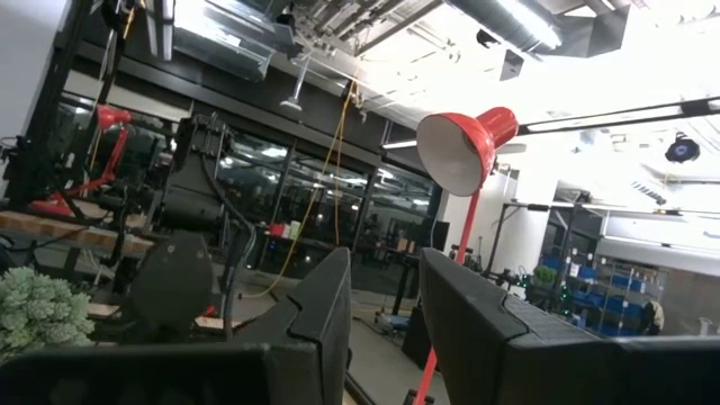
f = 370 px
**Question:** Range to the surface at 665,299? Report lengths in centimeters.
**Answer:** It's about 443.2 centimeters away.

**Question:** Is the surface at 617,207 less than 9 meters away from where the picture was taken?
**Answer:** Yes.

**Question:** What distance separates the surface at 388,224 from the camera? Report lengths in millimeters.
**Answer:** About 5208 millimeters from the camera.

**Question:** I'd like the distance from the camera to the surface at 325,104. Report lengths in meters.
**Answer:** 5.068 meters, roughly.

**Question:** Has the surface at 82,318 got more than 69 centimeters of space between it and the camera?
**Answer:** No.

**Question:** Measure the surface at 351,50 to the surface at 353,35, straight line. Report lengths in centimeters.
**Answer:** 28.4 centimeters

